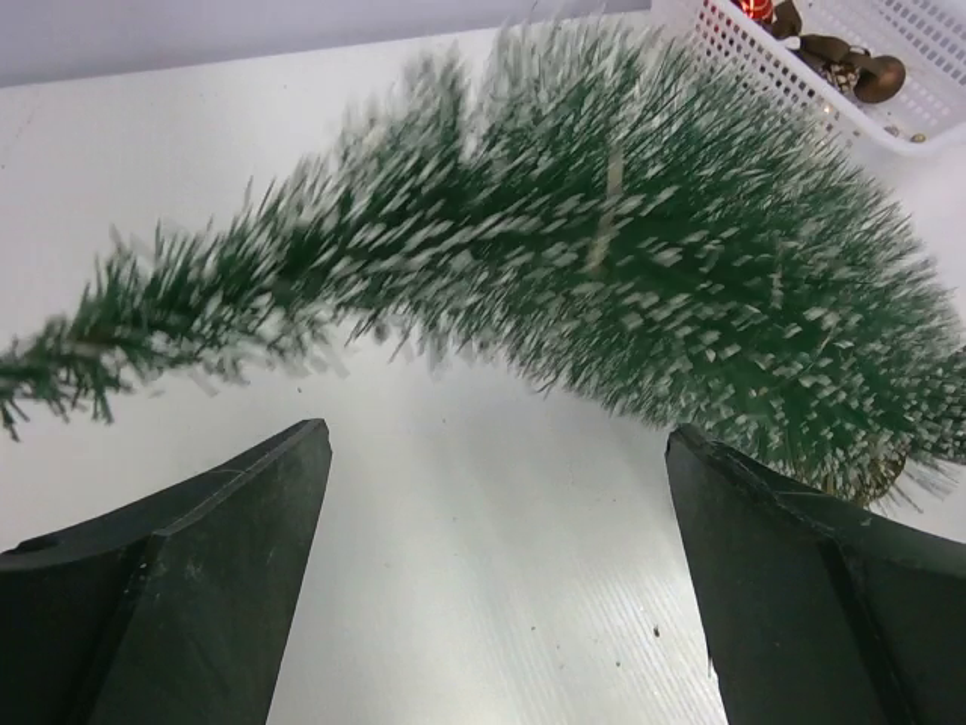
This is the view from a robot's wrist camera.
Operator: How wide does the hand have to open to take the brown bauble at [883, 74]?
Robot: Around 43mm
Operator: i need the depth for the white basket at [916, 30]
Robot: Around 622mm
Operator: How far would I have to move to get from the white basket at [916, 30] to the brown bauble at [883, 74] in a straight line?
Robot: Around 64mm
